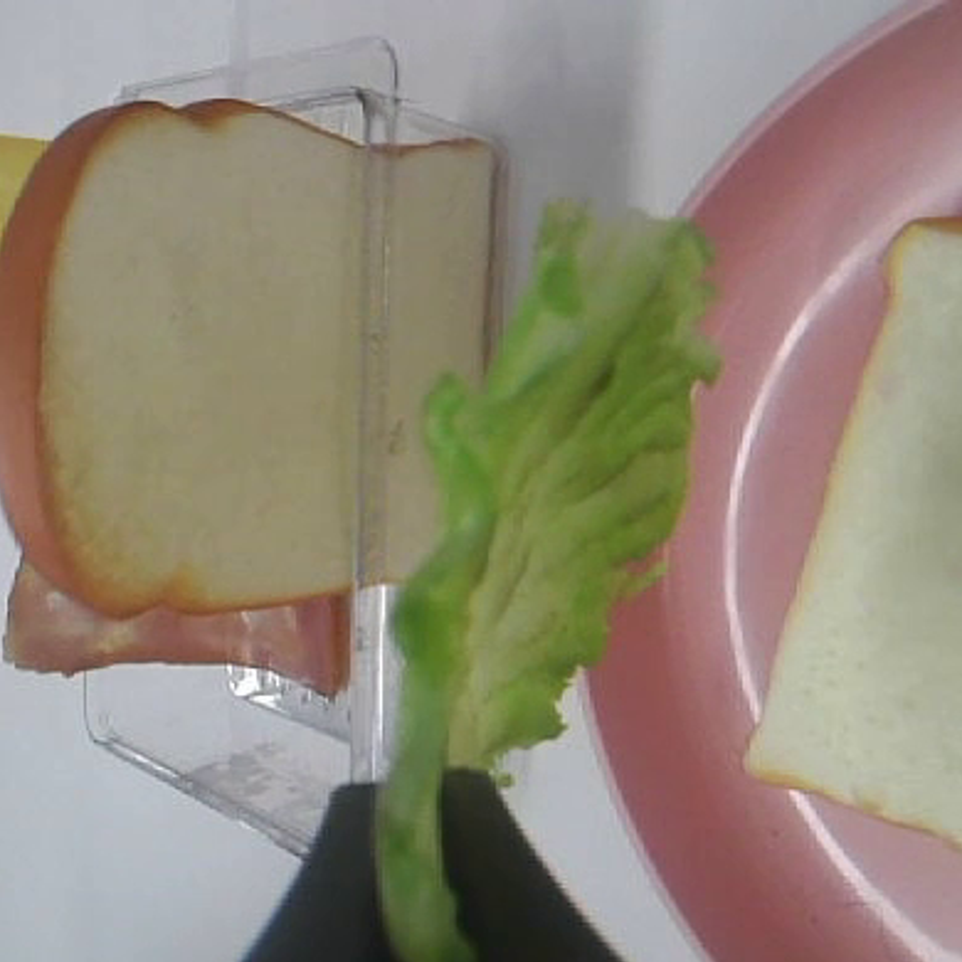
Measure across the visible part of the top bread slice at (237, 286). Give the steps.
Actual span ≈ 9.8 cm
Edges: (225, 609), (244, 104)
Span in pixels = sqrt((244 - 225)^2 + (609 - 104)^2) = 505 px
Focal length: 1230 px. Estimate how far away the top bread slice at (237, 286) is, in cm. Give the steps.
Distance from the camera = focal length * actual span / span in pixels = 1230 * 9.8 / 505 = 23.9 cm
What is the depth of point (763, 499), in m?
0.247
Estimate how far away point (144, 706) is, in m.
0.394
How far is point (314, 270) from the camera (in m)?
0.255
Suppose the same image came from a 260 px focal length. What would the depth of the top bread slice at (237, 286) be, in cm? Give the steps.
Distance from the camera = focal length * actual span / span in pixels = 260 * 9.8 / 505 = 5.0 cm
